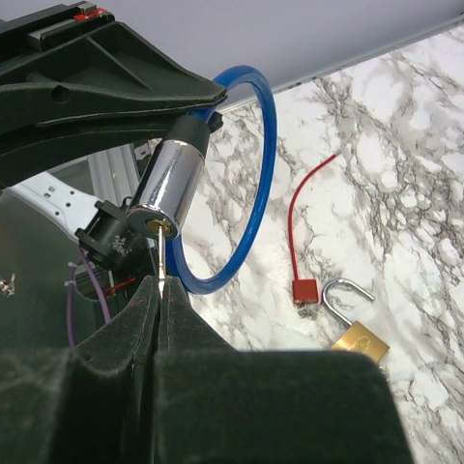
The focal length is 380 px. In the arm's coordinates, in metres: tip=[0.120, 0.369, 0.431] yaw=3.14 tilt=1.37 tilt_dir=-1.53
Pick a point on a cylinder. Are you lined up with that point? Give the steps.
Cylinder: at (160, 203)
Spot straight below the gripper: (248, 391)
Offset right in the picture ≈ 0.001 m
Offset up in the picture ≈ 0.031 m
Picture right, in the arm's axes = (cos(yaw), sin(yaw)) = (cos(3.14), sin(3.14)) = (-1.000, 0.002)
Picture up, in the arm's axes = (-sin(yaw), cos(yaw)) = (-0.002, -1.000)
Move = offset right × picture right + offset up × picture up = 0.001 × (-1.000, 0.002) + 0.031 × (-0.002, -1.000) = (-0.001, -0.031) m
Target = tip + move = (0.120, 0.369) + (-0.001, -0.031) = (0.119, 0.338) m
Distance to move = √((-0.001)² + (-0.031)²) = 0.031 m
Lined up (within 0.02 m)? 0.031 ≥ 0.02, so no
